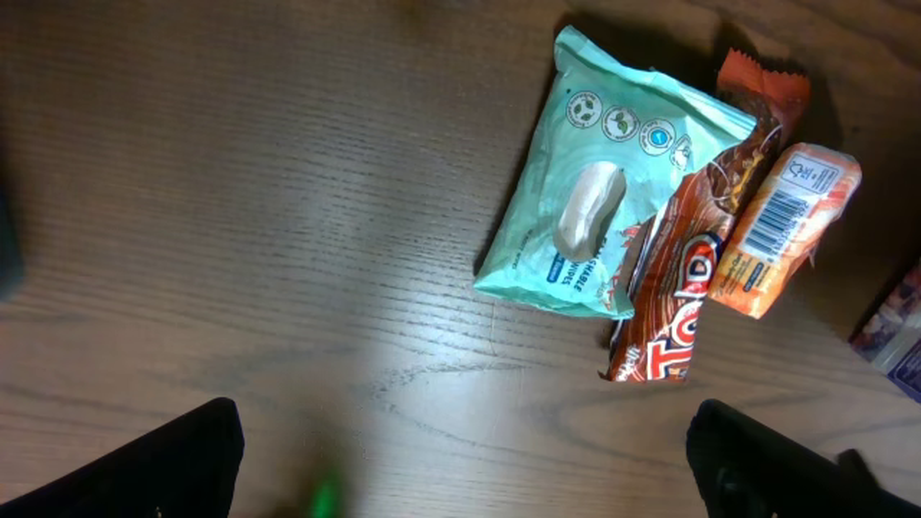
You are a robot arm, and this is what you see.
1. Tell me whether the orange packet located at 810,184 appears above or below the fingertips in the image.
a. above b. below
a
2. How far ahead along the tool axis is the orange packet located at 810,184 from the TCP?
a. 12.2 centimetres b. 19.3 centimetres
a
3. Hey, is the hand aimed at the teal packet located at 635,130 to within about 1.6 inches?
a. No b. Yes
a
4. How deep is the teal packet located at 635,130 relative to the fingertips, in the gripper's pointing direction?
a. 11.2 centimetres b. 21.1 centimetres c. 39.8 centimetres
a
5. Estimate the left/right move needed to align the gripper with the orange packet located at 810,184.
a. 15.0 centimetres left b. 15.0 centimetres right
b
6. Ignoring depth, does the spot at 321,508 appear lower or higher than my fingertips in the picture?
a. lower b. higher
a
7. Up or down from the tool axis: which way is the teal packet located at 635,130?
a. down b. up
b
